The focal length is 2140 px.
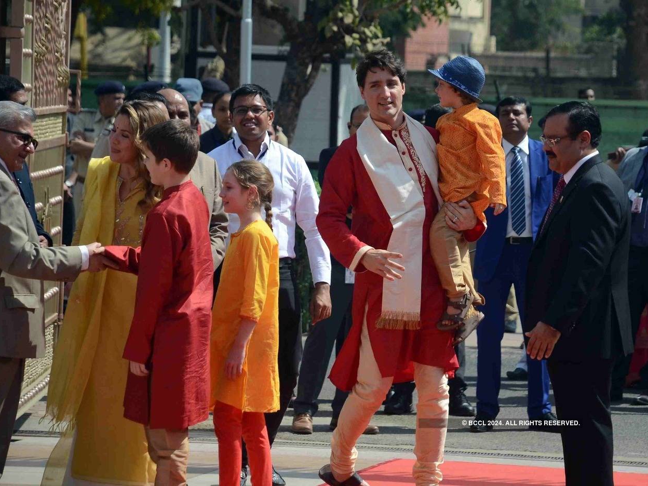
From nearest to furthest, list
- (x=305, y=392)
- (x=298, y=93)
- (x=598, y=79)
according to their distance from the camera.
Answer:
(x=305, y=392) → (x=298, y=93) → (x=598, y=79)

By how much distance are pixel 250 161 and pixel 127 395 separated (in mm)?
1582

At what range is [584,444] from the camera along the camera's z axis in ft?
32.6

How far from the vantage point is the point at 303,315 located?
68.5ft

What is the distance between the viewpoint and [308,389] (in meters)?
14.5

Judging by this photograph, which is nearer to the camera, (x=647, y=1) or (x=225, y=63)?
(x=225, y=63)

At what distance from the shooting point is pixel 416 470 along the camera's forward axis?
9.97 metres

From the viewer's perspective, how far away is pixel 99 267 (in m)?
9.56

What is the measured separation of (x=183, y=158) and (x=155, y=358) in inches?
36.2

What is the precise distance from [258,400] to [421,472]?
0.83 meters

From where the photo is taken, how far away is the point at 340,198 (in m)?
10.2

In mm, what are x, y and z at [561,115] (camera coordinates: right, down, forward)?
(1158, -624, 10447)

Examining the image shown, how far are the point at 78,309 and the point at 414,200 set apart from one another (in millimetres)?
1691

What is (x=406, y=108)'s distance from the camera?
124ft

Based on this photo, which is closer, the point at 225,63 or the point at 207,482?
the point at 207,482

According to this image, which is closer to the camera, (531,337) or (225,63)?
(531,337)

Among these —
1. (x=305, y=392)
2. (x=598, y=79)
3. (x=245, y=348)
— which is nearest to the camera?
(x=245, y=348)

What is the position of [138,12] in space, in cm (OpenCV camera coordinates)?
(-277, -345, 3200)

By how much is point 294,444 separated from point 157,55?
6670 centimetres

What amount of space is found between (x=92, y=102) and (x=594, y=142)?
25.6 m

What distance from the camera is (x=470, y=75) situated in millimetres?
10126

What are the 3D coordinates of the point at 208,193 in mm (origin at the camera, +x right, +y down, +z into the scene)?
(-576, -248, 10726)

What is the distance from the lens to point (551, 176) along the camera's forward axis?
50.2ft
